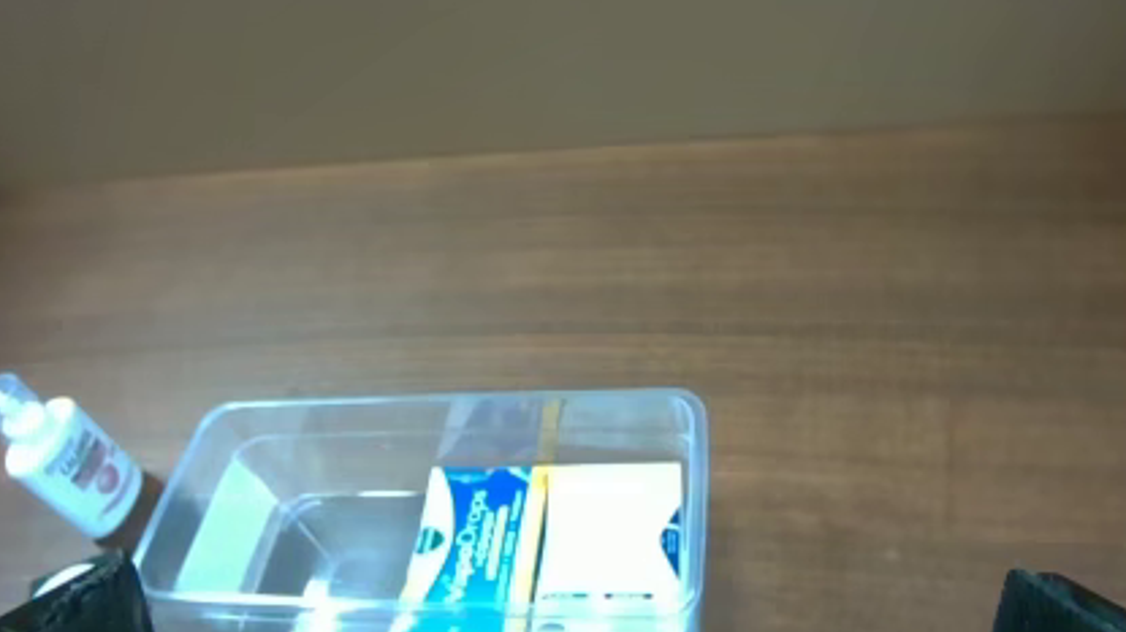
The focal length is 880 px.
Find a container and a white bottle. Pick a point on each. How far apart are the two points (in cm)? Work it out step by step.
Container: pixel (286, 535), depth: about 59.4 cm
White bottle: pixel (69, 462), depth: about 58.6 cm
Offset across the image: about 15.2 cm
Depth offset = 59.4 - 58.6 = 0.8 cm
Total distance = sqrt(offset across the image^2 + depth offset^2) = sqrt(15.2^2 + 0.8^2) = 15.2 cm
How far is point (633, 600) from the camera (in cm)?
45.5
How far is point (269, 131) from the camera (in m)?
0.886
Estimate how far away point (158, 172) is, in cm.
95.6
